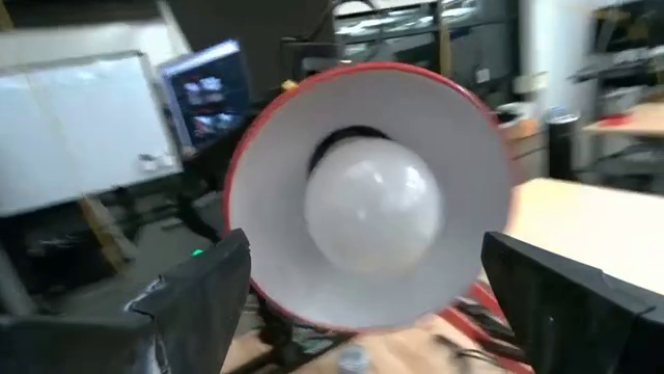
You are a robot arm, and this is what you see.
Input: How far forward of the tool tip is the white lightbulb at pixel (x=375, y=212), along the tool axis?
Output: 0.04 m
